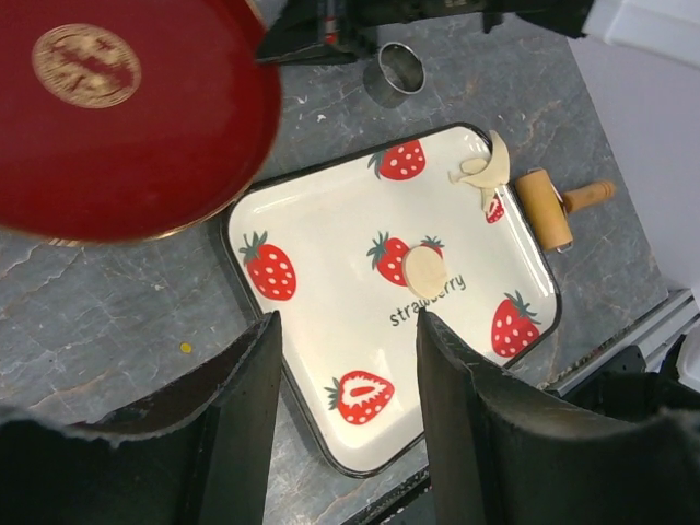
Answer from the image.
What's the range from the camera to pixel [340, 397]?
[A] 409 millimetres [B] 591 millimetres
A
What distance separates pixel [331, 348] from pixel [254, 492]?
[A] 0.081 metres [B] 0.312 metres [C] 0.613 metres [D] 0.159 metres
B
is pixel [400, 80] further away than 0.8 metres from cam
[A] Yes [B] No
B
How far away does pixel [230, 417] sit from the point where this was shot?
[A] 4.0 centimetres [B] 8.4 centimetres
B
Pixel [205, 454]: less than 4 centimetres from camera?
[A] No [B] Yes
A
